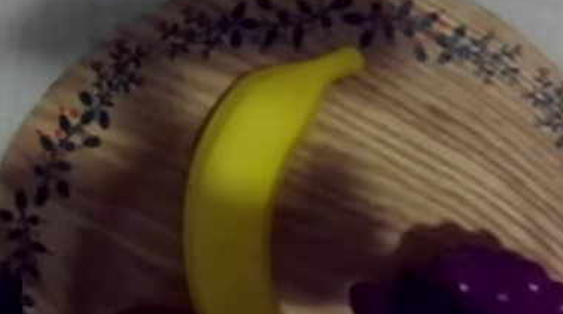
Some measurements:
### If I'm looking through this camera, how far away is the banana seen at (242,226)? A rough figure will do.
It's roughly 0.20 m from the lens.

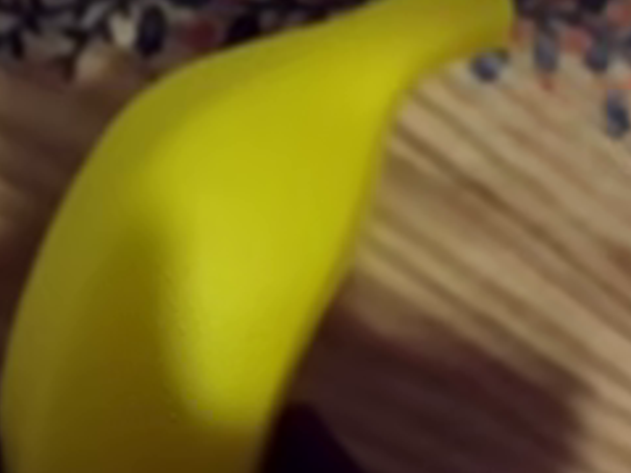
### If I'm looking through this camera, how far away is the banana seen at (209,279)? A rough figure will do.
It's roughly 0.12 m from the lens.

